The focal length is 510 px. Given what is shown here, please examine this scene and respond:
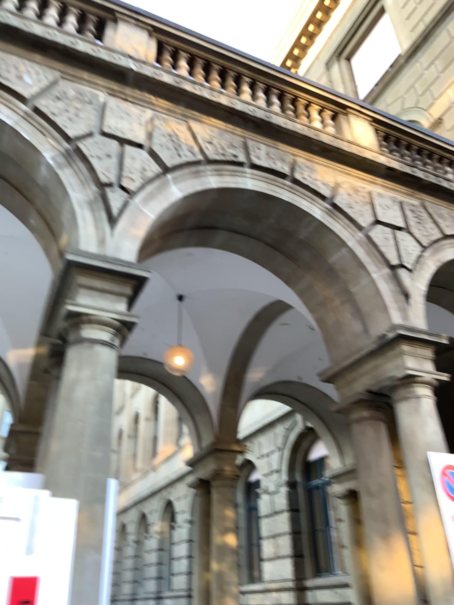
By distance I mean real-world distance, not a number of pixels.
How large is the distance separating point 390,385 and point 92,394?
9.29ft

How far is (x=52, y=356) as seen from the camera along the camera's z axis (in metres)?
3.94

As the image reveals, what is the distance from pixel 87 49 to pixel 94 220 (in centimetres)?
169

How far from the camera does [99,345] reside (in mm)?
3424

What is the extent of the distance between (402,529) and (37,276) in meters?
3.79

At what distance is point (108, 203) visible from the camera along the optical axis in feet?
13.4

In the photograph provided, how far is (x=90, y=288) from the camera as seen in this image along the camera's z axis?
3.61 metres

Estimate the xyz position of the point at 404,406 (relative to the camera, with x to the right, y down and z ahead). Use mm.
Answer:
(1587, 981, 4523)

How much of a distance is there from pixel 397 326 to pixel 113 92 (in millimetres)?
3474

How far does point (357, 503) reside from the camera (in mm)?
4957

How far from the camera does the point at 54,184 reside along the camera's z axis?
412cm

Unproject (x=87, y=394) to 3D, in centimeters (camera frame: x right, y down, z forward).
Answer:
(-87, 62, 321)

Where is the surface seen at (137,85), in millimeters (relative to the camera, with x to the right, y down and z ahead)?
(-845, -2011, 4836)

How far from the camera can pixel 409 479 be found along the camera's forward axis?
4285 millimetres

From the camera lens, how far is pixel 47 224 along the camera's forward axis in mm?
4570

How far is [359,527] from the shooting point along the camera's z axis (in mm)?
4875
